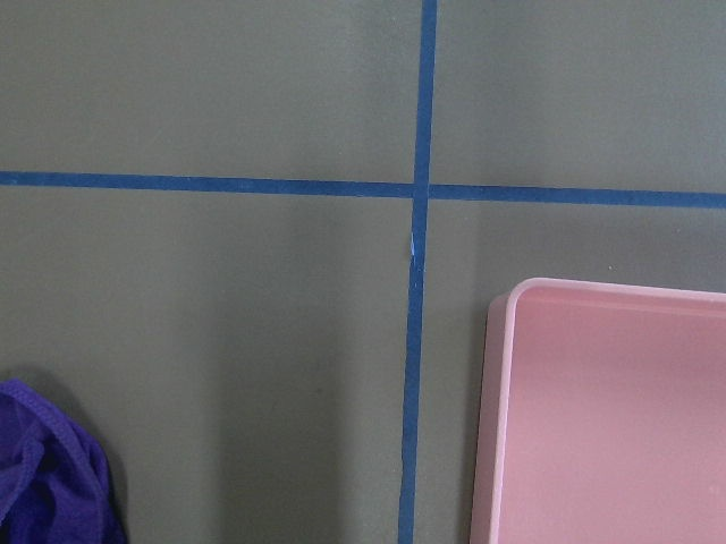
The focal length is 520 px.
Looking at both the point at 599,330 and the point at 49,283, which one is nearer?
the point at 599,330

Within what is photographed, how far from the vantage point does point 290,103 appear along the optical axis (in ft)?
1.191

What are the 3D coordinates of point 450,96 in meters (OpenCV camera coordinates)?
(0.059, -0.118, 0.356)

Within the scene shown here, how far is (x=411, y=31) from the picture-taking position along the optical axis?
35.9 centimetres

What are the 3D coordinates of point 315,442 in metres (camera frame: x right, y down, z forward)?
(-0.033, 0.117, 0.356)

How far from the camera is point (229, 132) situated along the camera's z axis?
0.365 metres

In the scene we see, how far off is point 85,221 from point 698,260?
418 millimetres

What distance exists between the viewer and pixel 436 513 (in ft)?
1.147

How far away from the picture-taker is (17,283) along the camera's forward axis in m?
0.373

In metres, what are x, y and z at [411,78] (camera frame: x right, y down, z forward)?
(0.032, -0.131, 0.358)

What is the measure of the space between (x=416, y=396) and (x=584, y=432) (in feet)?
0.365

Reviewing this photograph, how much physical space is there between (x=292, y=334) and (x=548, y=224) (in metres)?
0.188

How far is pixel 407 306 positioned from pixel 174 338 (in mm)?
163

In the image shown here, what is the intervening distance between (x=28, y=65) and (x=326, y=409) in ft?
1.067

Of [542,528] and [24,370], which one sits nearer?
[542,528]

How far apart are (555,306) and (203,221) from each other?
0.245 m

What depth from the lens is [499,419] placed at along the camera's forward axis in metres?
0.252

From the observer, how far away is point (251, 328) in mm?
361

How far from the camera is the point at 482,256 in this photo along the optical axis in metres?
0.352

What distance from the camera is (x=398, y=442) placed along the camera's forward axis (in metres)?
0.352
